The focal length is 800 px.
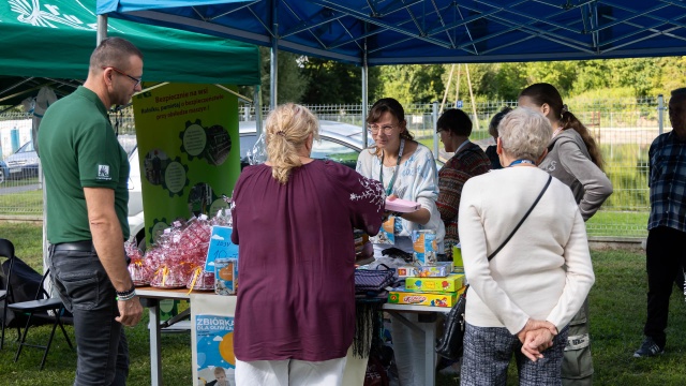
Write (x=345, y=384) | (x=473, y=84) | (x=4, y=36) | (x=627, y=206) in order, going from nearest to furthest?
1. (x=345, y=384)
2. (x=4, y=36)
3. (x=627, y=206)
4. (x=473, y=84)

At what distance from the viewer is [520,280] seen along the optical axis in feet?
8.63

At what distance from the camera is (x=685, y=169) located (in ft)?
16.9

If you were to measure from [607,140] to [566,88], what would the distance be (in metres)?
21.9

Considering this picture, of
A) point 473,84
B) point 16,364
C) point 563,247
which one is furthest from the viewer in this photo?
point 473,84

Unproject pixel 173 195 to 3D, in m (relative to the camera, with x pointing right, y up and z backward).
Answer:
(-1.25, -0.02, -5.88)

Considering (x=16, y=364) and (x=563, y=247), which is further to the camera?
(x=16, y=364)

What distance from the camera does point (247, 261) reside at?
114 inches

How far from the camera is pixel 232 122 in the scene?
20.5ft

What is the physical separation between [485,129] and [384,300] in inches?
340

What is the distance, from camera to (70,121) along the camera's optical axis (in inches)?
113

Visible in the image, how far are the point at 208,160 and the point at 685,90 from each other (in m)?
3.39

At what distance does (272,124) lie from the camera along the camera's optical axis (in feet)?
9.47

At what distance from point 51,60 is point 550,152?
117 inches

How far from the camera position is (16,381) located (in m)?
5.09

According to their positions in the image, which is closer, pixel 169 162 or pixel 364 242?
pixel 364 242

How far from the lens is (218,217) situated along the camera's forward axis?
13.1 ft

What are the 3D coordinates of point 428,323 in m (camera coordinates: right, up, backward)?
(0.37, -0.57, -3.46)

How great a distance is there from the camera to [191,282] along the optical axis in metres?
3.71

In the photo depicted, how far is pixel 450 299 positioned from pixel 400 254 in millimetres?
617

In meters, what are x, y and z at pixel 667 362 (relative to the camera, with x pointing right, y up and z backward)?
(2.12, -1.11, -5.20)

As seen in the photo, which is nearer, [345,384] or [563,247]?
[563,247]

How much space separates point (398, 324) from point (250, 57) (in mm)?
2623
